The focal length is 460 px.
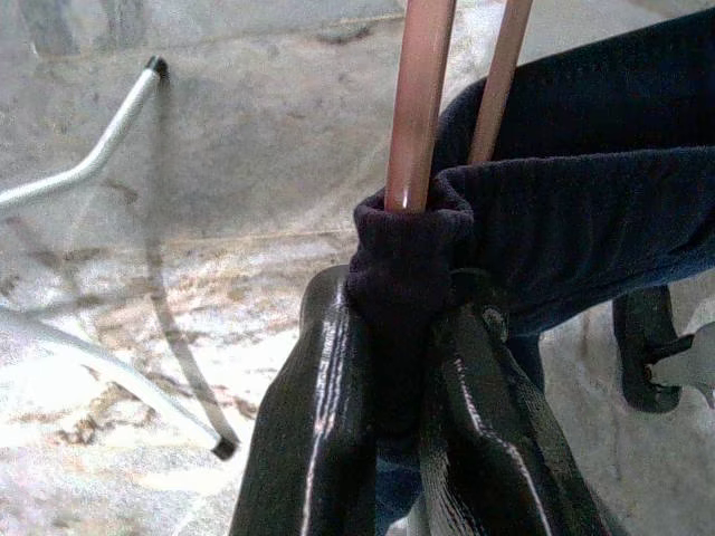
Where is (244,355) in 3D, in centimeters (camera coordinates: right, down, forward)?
(-18.0, 13.9, 70.2)

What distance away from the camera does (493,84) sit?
0.10 meters

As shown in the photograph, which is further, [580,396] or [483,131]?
[580,396]

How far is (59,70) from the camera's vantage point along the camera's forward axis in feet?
2.47

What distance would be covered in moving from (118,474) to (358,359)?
83.6 cm

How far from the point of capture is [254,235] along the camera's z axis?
0.71m

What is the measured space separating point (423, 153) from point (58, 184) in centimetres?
62.1

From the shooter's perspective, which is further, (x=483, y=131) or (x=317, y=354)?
(x=483, y=131)

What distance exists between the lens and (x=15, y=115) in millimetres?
761

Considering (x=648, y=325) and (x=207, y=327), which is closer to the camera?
(x=648, y=325)

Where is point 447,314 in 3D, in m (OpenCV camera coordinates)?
(0.014, 0.008, 0.071)

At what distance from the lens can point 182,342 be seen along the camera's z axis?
71.6cm

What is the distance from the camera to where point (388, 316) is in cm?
7.2

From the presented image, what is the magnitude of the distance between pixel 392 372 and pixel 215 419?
0.71m

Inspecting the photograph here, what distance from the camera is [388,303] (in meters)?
0.07

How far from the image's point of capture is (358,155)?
27.46 inches

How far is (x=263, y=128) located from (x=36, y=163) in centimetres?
39.7
